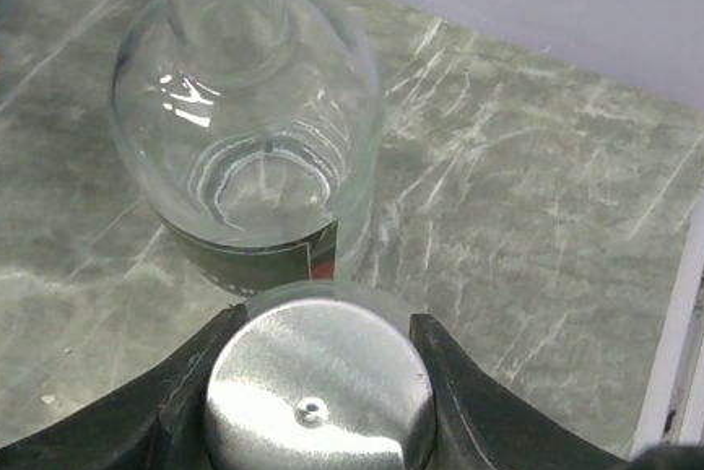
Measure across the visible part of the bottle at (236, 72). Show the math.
Actual size: about 8.6 cm
Edge pixels: (113, 75), (377, 70)
Apparent size = sqrt((377 - 113)^2 + (75 - 70)^2) = 264 px
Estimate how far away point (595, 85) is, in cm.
39.4
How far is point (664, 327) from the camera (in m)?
0.359
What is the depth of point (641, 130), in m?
0.386
